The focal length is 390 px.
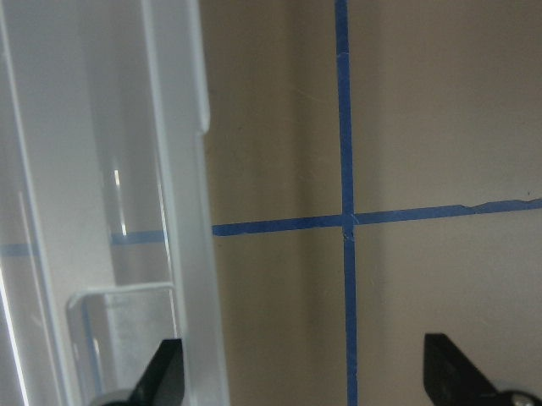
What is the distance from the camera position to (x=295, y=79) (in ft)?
1.02

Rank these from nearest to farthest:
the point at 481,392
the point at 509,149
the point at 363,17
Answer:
the point at 481,392 → the point at 363,17 → the point at 509,149

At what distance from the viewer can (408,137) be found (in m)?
0.33

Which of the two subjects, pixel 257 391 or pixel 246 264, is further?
pixel 257 391

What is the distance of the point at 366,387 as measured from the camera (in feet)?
1.20

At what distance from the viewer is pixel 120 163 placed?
0.31m

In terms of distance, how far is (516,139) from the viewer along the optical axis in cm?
33.5

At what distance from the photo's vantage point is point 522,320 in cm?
36.7

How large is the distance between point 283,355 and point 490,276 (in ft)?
0.66

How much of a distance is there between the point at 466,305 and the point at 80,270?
33.8 centimetres

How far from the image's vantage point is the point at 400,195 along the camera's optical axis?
1.099ft

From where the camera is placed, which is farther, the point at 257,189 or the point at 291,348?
the point at 291,348

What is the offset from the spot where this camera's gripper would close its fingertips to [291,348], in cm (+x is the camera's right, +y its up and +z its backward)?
(0.5, -7.1, -19.0)

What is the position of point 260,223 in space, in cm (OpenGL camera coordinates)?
(-1.0, -1.6, -32.8)

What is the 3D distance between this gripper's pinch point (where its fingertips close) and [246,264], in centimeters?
17.6

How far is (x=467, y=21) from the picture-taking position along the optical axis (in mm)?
314

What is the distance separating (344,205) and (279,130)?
8.3 cm

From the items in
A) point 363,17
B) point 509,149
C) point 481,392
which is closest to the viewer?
point 481,392

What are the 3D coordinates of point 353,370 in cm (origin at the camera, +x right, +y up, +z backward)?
(7.5, -15.3, -36.0)

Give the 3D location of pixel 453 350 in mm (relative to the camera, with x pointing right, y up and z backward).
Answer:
(60, -48, -129)

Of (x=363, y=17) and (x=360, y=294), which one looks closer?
(x=363, y=17)

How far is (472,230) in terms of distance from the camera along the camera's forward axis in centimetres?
34.6

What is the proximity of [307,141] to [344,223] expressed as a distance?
76 millimetres

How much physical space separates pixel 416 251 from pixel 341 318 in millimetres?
88

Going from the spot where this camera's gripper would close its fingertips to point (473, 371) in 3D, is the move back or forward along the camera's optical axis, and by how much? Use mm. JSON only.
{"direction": "back", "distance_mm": 45}

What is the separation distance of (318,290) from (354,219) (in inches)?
2.73

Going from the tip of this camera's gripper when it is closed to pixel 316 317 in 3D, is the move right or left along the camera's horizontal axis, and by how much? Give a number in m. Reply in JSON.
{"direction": "right", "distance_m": 0.027}
